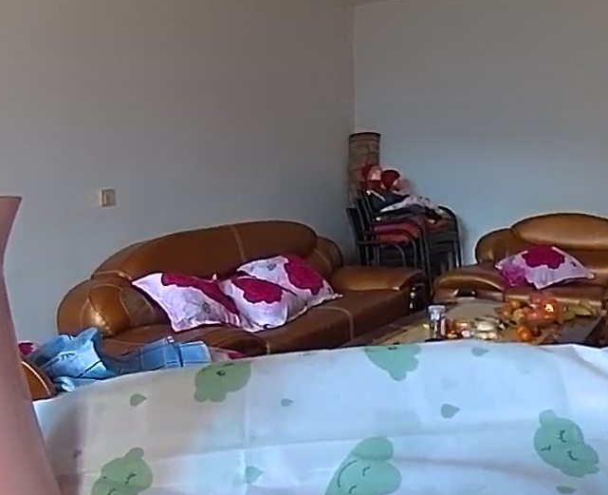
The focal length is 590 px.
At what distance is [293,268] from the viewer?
10.595 ft

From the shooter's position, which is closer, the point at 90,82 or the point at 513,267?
the point at 90,82

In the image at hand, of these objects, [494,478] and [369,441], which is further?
[369,441]

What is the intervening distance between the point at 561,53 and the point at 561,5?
1.394 ft

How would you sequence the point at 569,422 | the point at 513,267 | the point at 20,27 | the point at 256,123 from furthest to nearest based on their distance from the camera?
the point at 256,123, the point at 513,267, the point at 20,27, the point at 569,422

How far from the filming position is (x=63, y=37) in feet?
8.715

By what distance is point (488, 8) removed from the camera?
13.978 feet

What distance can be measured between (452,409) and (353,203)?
4.221m

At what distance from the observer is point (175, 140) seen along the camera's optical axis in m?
3.307

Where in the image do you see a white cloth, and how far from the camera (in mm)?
(463, 434), 379 mm

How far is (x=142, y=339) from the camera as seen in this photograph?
7.301 feet

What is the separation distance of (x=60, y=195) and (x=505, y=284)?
250.5 centimetres

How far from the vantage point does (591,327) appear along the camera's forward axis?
202.4cm

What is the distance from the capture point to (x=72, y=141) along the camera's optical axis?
107.94 inches

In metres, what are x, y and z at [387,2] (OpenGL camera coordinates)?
(0.579, 2.151, -4.703)

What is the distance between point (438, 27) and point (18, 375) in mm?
4717

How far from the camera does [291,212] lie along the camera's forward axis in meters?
4.164

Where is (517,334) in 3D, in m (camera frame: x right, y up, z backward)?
(0.742, -0.292, -1.914)
